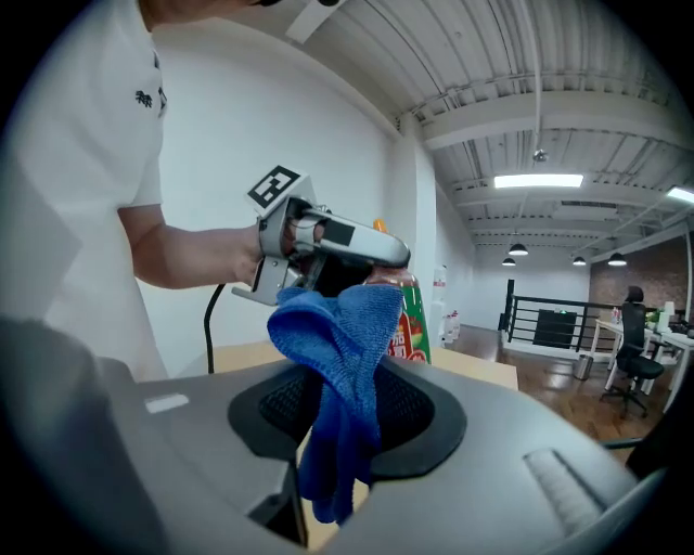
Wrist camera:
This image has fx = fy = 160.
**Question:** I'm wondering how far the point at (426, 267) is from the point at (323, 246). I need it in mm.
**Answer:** 1524mm.

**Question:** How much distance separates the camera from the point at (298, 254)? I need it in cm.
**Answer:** 17.4cm.

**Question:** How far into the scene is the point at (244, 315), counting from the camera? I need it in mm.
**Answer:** 684mm.

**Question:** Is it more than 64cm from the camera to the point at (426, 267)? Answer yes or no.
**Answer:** Yes.

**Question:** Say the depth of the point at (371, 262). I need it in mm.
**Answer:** 143mm.

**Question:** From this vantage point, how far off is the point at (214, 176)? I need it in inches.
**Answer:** 21.8in.

